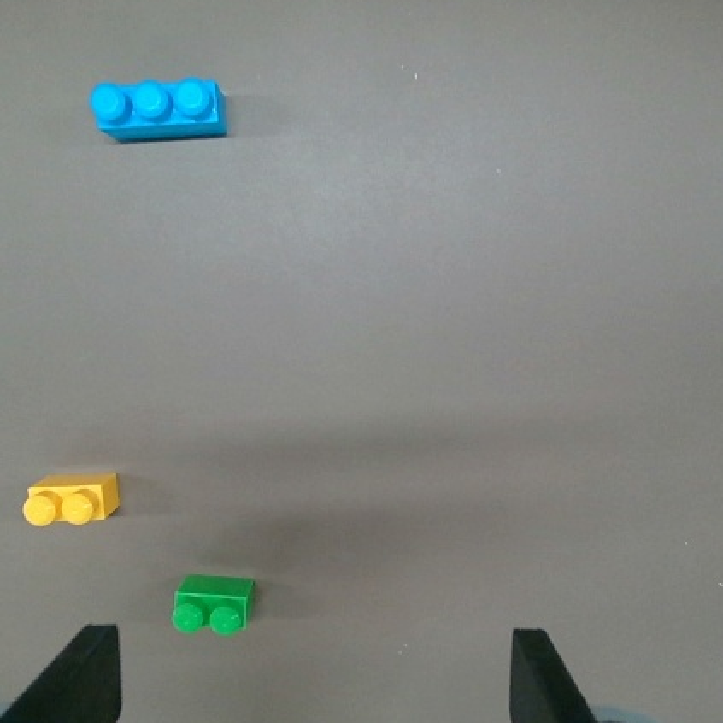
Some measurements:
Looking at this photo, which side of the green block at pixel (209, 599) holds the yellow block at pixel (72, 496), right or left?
Left.

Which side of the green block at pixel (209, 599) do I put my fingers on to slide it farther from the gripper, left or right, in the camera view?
Right.

